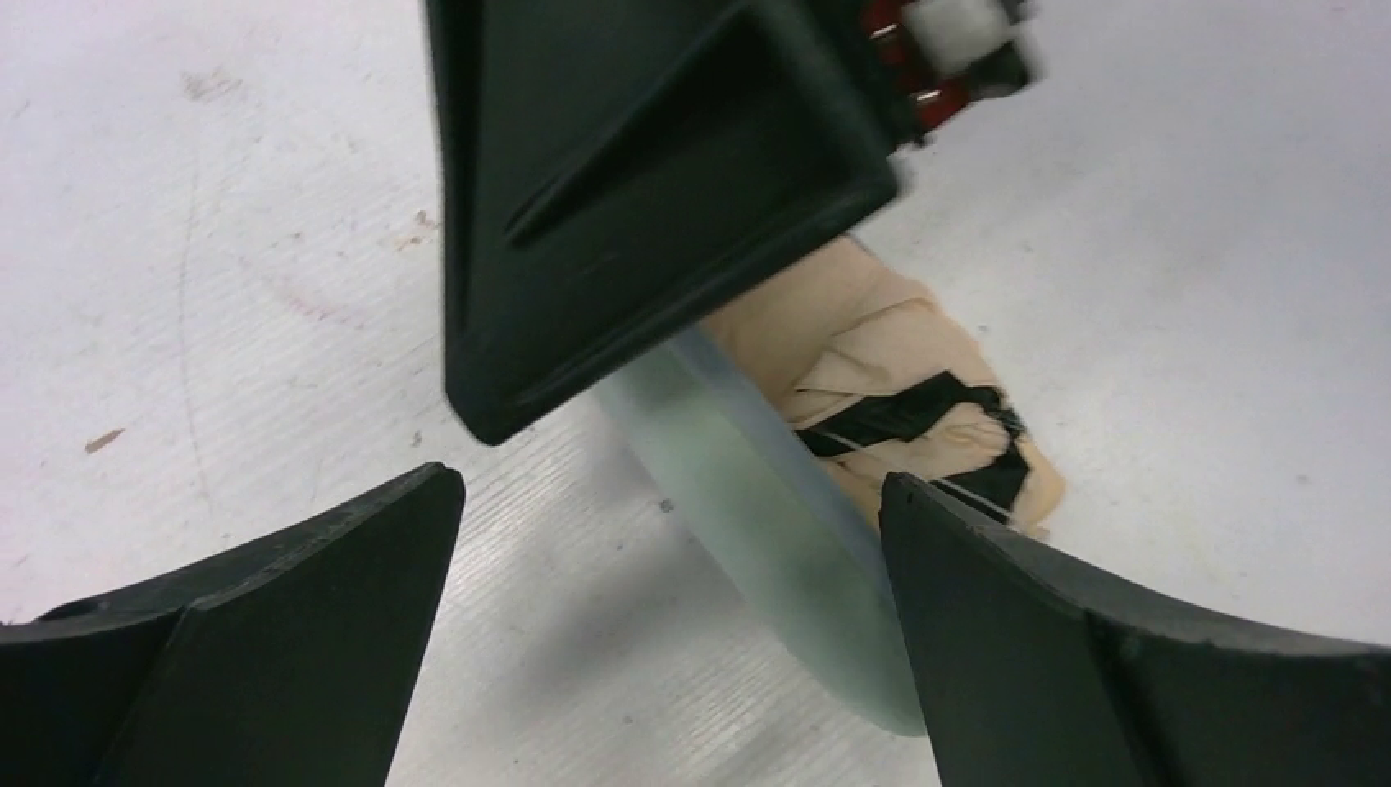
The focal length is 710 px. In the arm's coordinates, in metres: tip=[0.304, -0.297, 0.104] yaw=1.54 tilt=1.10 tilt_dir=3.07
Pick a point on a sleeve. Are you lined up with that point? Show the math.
Sleeve: pixel (755, 509)
Where the gripper would land if lowered vertically: (653, 509)
Error right in the image ≈ 0.019 m
Error up in the image ≈ -0.005 m
Image right, in the arm's axes = (cos(yaw), sin(yaw)) = (cos(1.54), sin(1.54)) = (0.031, 1.000)
Image up, in the arm's axes = (-sin(yaw), cos(yaw)) = (-1.000, 0.031)
Move = error right × image right + error up × image up = 0.019 × (0.031, 1.000) + (-0.005) × (-1.000, 0.031) = (0.006, 0.019) m
New position = tip + move = (0.304, -0.297) + (0.006, 0.019) = (0.310, -0.278) m
Distance to move = √(0.006² + 0.019²) = 0.01992 m
Lined up (within 0.02 m)? 0.01992 < 0.02, so yes
